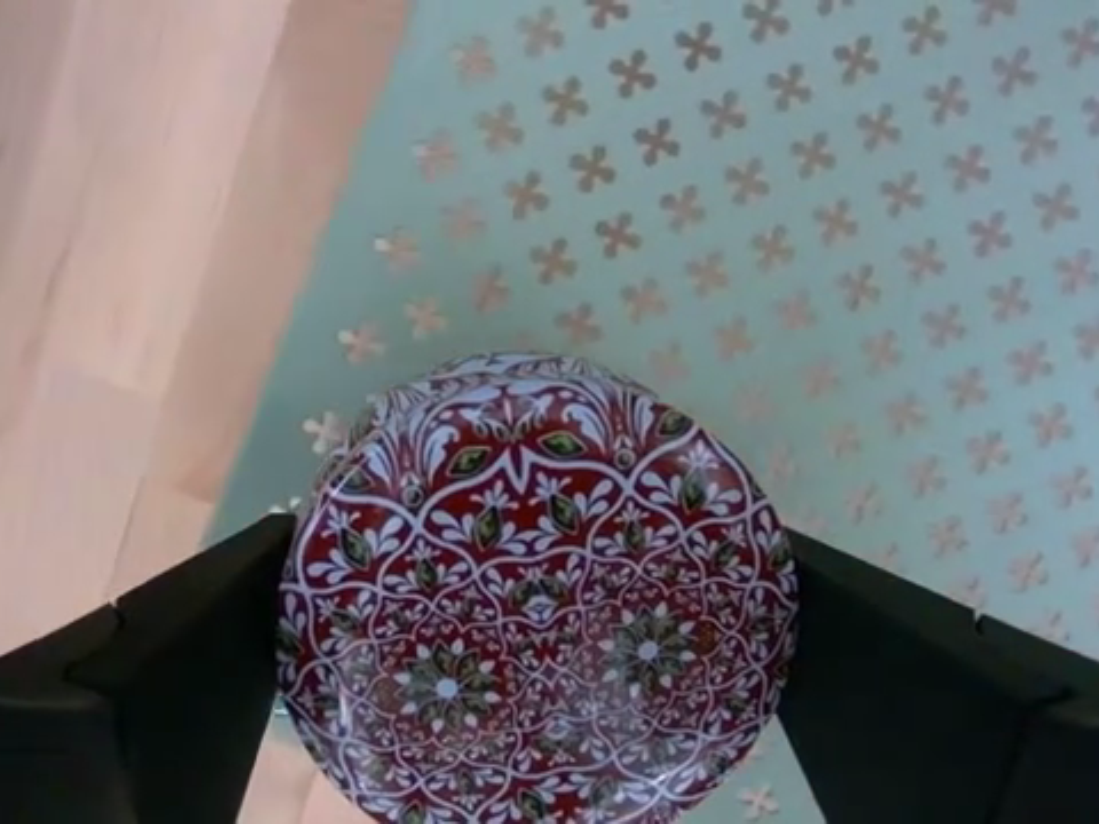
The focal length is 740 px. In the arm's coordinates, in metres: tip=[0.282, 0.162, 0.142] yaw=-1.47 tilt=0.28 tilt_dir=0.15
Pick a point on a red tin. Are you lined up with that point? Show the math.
Red tin: at (539, 589)
Spot straight below the gripper: (514, 548)
Offset right in the picture ≈ 0.001 m
Offset up in the picture ≈ 0.001 m
Picture right, in the arm's axes = (cos(yaw), sin(yaw)) = (cos(-1.47), sin(-1.47)) = (0.101, -0.995)
Picture up, in the arm's axes = (-sin(yaw), cos(yaw)) = (0.995, 0.101)
Move = offset right × picture right + offset up × picture up = 0.001 × (0.101, -0.995) + 0.001 × (0.995, 0.101) = (0.001, -0.001) m
New position = tip + move = (0.282, 0.162) + (0.001, -0.001) = (0.283, 0.161) m
Length of the move = √(0.001² + (-0.001)²) = 0.001 m
Lined up (within 0.02 m)? 0.001 < 0.02, so yes
